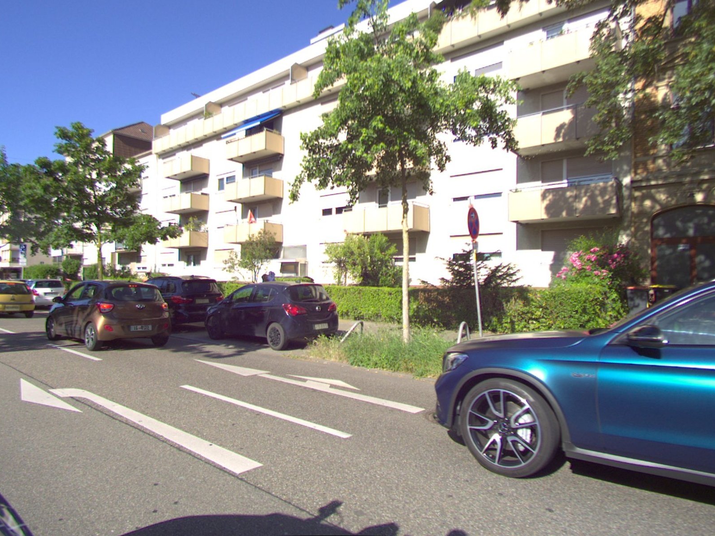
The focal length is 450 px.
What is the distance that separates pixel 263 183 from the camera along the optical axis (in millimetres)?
26589

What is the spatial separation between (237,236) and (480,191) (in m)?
15.4

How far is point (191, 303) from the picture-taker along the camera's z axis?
1273cm

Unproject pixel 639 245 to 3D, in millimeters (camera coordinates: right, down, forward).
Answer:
(9845, -765, 16162)

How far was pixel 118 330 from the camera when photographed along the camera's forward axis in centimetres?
848

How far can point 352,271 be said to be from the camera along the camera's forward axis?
18.8 metres

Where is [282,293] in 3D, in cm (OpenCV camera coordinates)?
(-167, 55, 982)

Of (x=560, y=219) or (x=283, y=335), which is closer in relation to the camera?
(x=283, y=335)

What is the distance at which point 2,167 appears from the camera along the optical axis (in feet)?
92.4

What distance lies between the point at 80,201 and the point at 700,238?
71.6 ft

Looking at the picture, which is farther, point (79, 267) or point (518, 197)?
point (79, 267)

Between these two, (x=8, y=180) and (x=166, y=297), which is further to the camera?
(x=8, y=180)

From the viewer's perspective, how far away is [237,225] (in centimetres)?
3050

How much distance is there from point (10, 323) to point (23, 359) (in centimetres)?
927

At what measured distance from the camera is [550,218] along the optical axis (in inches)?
656

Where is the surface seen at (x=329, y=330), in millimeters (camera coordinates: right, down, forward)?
(-647, 1365, 9971)

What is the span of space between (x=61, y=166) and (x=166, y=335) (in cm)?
1069

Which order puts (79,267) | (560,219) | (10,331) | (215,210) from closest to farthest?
(10,331) → (560,219) → (215,210) → (79,267)

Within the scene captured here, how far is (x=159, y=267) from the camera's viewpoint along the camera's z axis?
37.5 meters

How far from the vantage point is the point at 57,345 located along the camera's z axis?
9738 millimetres

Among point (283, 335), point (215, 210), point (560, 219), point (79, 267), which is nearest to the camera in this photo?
point (283, 335)

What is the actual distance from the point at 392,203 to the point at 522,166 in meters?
6.46

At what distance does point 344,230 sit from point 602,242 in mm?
11486
